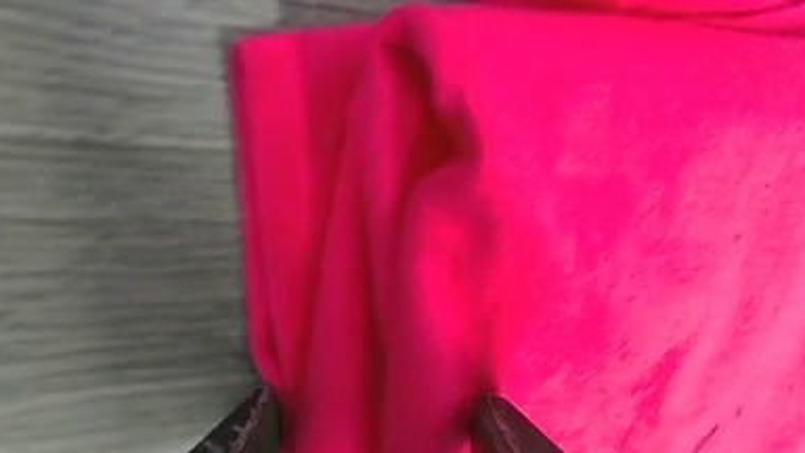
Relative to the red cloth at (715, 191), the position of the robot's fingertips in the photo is lower.
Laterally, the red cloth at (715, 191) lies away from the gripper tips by 6.1cm right.
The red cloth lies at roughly 14.7cm from the camera.
